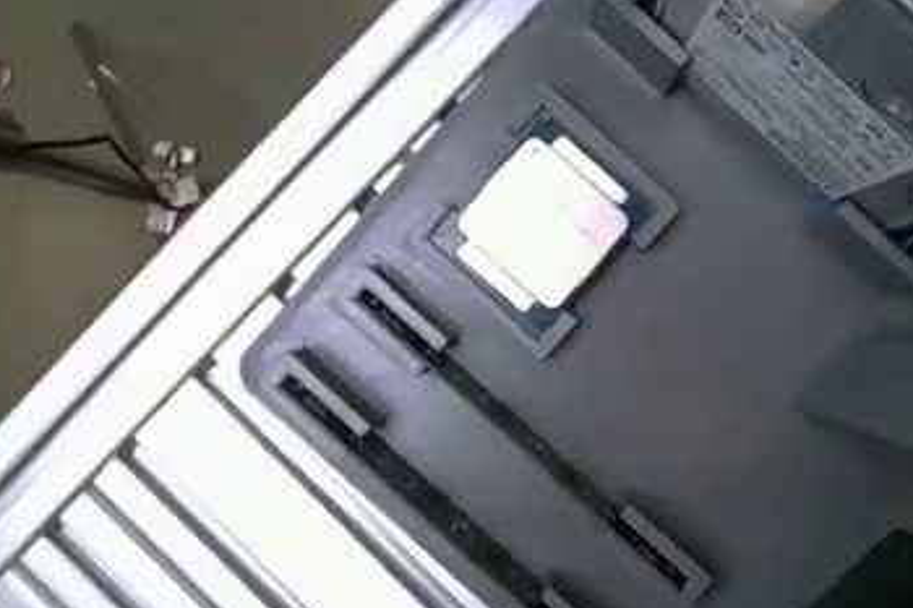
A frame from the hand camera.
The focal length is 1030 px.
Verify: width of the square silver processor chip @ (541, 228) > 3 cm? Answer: Yes
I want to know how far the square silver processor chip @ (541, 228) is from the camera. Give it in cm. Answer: ~31 cm
